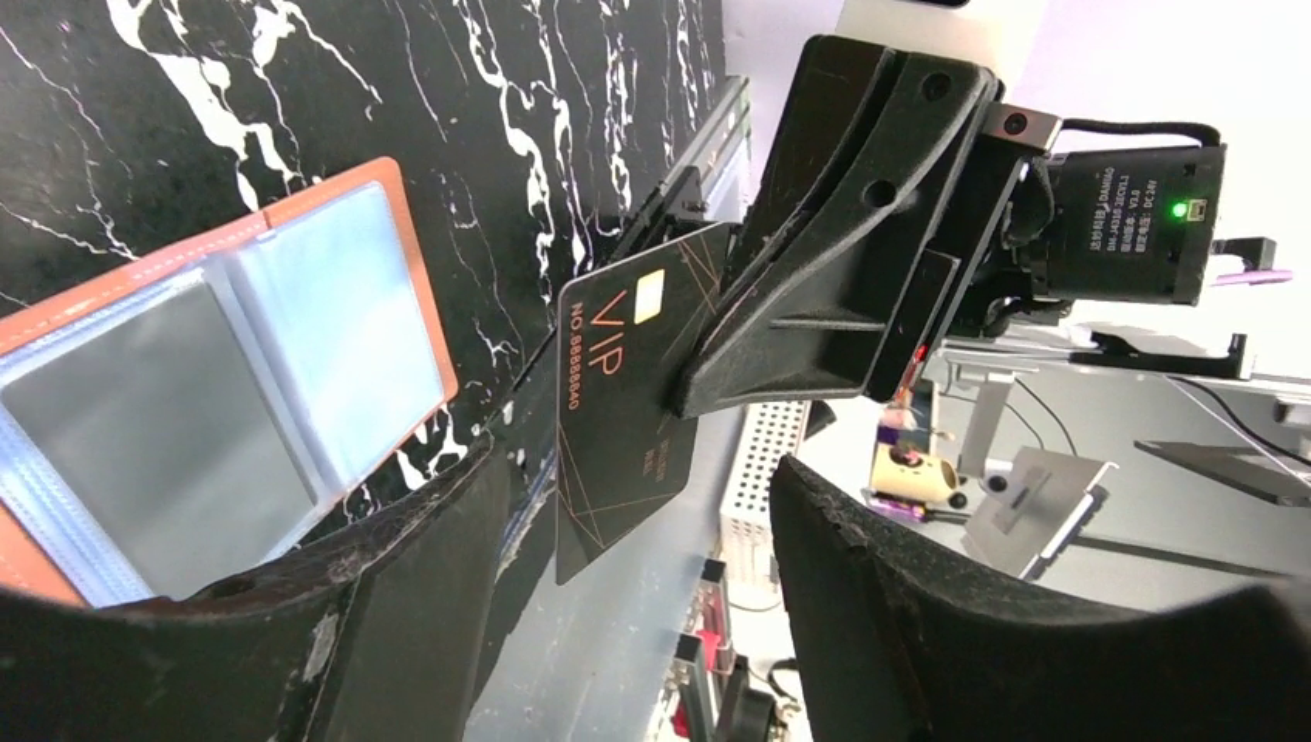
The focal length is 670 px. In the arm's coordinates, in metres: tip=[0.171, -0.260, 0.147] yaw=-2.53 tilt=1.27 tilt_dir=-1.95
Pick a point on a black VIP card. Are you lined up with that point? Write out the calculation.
Black VIP card: at (626, 402)
Spot straight below the gripper: (593, 450)
Offset right in the picture ≈ 0.008 m
Offset up in the picture ≈ 0.009 m
Picture right, in the arm's axes = (cos(yaw), sin(yaw)) = (cos(-2.53), sin(-2.53)) = (-0.819, -0.574)
Picture up, in the arm's axes = (-sin(yaw), cos(yaw)) = (0.574, -0.819)
Move = offset right × picture right + offset up × picture up = 0.008 × (-0.819, -0.574) + 0.009 × (0.574, -0.819) = (-0.001, -0.012) m
Goal = tip + move = (0.171, -0.260) + (-0.001, -0.012) = (0.170, -0.272) m
Distance to move = √((-0.001)² + (-0.012)²) = 0.012 m
Lined up (within 0.02 m)? 0.012 < 0.02, so yes
